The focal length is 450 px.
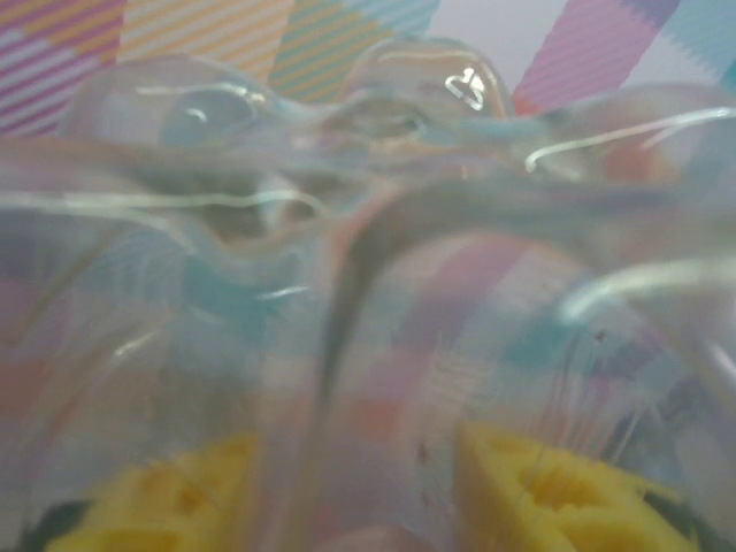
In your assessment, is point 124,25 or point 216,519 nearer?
point 216,519

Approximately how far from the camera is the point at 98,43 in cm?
26.3

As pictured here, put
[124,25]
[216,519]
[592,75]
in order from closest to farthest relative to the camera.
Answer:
[216,519]
[124,25]
[592,75]

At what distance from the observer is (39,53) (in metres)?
0.260

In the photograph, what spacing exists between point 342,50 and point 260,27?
54mm

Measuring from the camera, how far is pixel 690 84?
0.376 meters

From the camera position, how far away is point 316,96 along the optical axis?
31.2 cm

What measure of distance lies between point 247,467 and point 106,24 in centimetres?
28.8

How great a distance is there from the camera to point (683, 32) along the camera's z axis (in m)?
0.350

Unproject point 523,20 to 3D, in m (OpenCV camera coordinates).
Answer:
(0.114, -0.181, 0.315)

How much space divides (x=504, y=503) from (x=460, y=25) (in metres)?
0.322

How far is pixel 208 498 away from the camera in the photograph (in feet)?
0.206

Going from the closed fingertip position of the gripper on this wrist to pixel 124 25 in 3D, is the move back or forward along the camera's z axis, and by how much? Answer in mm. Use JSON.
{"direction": "forward", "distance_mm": 168}

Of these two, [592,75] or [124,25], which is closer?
[124,25]

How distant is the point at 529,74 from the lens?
13.39 inches

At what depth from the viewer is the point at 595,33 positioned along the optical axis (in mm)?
333

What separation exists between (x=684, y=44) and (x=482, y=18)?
0.594 ft

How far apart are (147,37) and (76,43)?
0.130 ft

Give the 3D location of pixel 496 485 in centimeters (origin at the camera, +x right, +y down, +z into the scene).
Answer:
(2.0, 3.1, 6.6)

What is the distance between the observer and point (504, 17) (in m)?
0.310

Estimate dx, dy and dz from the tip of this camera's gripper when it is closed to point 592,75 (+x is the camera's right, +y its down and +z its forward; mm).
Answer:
(182, -195, 260)

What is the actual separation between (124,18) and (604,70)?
1.123ft

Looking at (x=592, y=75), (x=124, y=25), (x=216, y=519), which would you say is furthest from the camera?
(x=592, y=75)

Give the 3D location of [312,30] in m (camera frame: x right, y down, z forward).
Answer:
(-0.031, -0.158, 0.287)

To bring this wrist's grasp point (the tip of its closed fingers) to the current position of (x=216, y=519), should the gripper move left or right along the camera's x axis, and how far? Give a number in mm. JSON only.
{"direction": "left", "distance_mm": 20}
